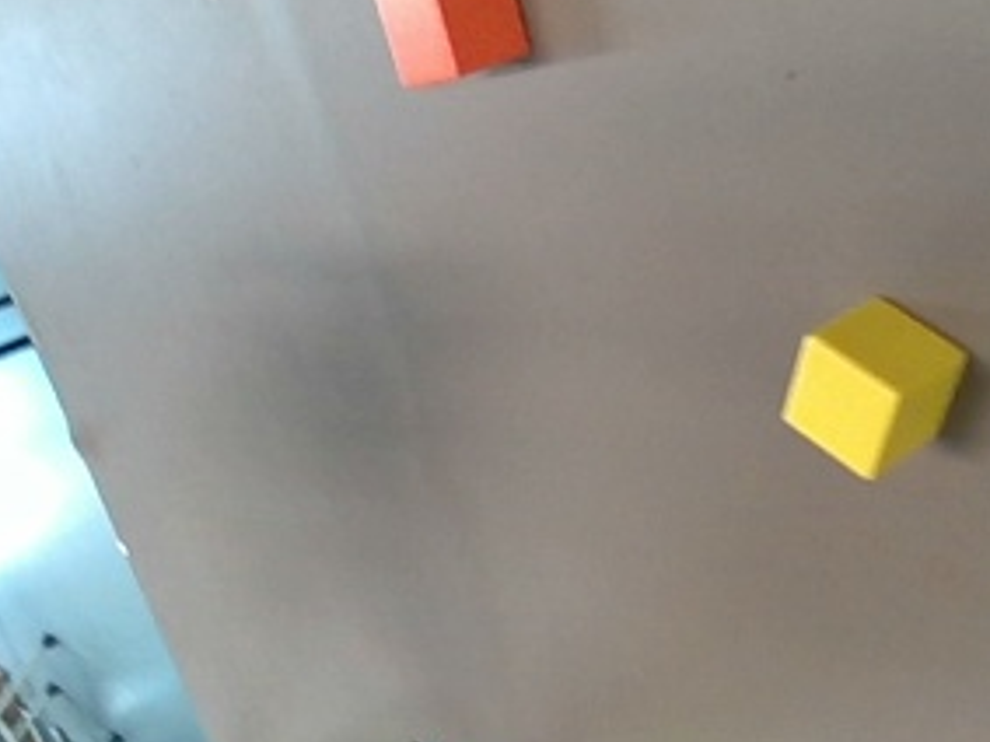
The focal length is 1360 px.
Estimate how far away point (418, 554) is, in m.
1.043
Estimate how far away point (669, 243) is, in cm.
67.9
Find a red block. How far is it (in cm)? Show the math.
Position in the image: (453, 22)
Opposite edges: (391, 41), (515, 4)
Apparent span = √((515 - 391)² + (41 - 4)²) = 129 px
Physical span ≈ 6.5 cm
Distance from the camera = focal length · physical span / apparent span = 1360 · 6.5 / 129 = 68.5 cm
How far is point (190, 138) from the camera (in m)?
1.022
